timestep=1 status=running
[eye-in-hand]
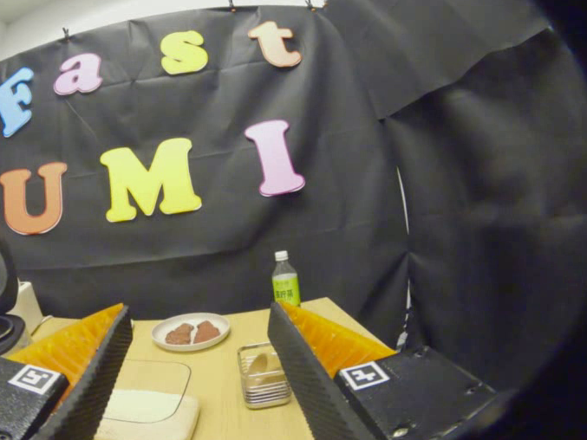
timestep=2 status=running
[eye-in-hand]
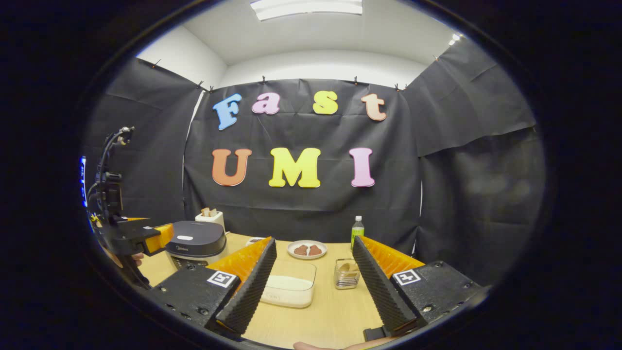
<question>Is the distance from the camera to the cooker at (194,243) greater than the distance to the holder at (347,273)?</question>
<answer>No.</answer>
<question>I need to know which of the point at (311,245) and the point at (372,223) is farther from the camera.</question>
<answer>The point at (372,223).</answer>
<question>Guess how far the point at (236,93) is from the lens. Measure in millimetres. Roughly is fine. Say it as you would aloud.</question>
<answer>One thousand twenty millimetres.</answer>
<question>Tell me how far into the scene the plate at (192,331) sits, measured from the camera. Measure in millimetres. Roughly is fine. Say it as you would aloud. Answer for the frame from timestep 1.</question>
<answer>Six hundred twenty-six millimetres.</answer>
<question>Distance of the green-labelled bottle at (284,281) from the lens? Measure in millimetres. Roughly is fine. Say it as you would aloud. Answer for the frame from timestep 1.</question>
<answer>Six hundred forty-four millimetres.</answer>
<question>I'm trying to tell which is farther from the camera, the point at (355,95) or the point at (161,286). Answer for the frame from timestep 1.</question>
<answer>The point at (355,95).</answer>
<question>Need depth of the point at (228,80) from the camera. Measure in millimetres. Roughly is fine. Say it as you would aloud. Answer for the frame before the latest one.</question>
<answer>Nine hundred twenty-three millimetres.</answer>
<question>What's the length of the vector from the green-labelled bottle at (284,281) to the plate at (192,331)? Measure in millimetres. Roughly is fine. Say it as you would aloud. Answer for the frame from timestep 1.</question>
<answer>Two hundred seventy-eight millimetres.</answer>
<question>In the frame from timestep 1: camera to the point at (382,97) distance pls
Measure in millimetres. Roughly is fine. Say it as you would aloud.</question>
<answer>Nine hundred forty-eight millimetres.</answer>
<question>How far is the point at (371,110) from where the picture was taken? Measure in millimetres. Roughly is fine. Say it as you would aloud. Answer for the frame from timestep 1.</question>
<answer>One thousand eleven millimetres.</answer>
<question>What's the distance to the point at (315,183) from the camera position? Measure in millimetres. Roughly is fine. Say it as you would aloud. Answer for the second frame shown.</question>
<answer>One thousand thirty-nine millimetres.</answer>
